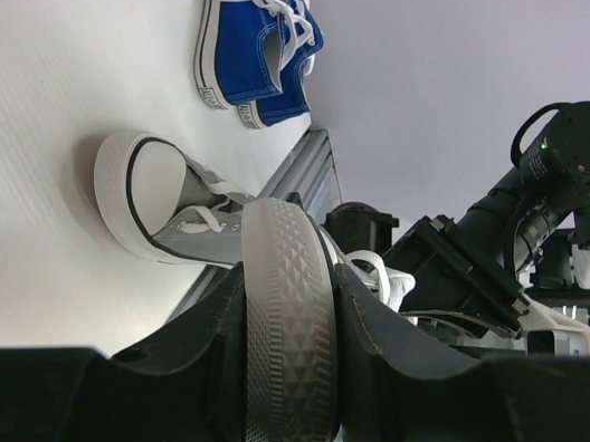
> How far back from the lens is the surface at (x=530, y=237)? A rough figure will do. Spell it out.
thirteen inches
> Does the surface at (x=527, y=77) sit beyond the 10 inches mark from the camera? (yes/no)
yes
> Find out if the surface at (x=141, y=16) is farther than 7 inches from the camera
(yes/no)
yes
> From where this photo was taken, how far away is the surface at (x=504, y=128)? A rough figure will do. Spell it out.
twenty-nine inches
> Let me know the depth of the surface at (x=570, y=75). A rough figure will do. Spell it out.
twenty-six inches
